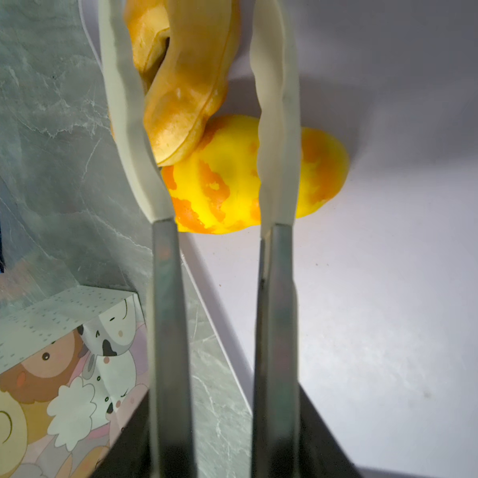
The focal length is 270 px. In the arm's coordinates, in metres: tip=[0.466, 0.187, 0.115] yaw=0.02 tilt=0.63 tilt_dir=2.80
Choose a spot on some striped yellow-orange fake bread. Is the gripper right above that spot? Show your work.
Striped yellow-orange fake bread: at (212, 181)
Where the gripper would land: (304, 283)
Gap right in the image ≈ -0.038 m
Gap up in the image ≈ 0.061 m
Image right, in the arm's axes = (cos(yaw), sin(yaw)) = (cos(0.02), sin(0.02)) = (1.000, 0.020)
Image up, in the arm's axes = (-sin(yaw), cos(yaw)) = (-0.020, 1.000)
Move = gap right × image right + gap up × image up = -0.038 × (1.000, 0.020) + 0.061 × (-0.020, 1.000) = (-0.039, 0.060) m
Goal = tip + move = (0.466, 0.187) + (-0.039, 0.060) = (0.427, 0.247) m
Length of the move = √((-0.039)² + 0.060²) = 0.072 m
Lined up (within 0.02 m)? 0.072 ≥ 0.02, so no
